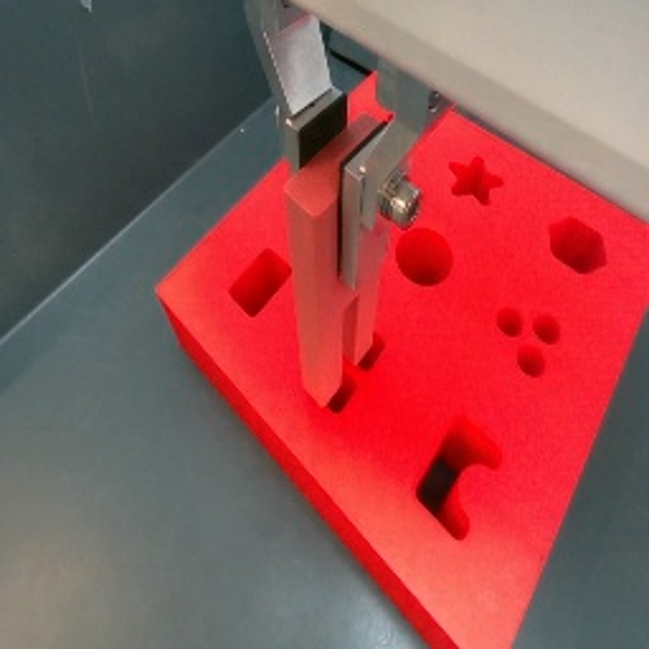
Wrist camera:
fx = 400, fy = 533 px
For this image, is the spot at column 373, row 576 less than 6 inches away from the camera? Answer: no
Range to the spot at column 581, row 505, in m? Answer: roughly 0.226 meters
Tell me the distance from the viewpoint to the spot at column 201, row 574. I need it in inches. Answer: roughly 8.6 inches
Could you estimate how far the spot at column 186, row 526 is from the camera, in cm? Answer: roughly 23.0 centimeters
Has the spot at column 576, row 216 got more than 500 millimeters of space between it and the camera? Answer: no
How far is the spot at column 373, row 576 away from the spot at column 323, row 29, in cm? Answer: roughly 39.7 centimeters
